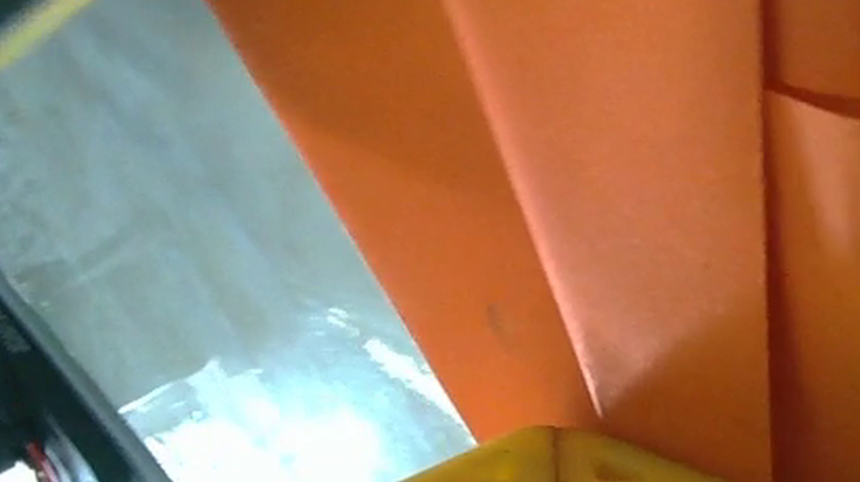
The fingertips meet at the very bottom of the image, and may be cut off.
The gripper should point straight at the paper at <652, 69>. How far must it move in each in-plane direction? right by 0.8 cm; up by 5.1 cm
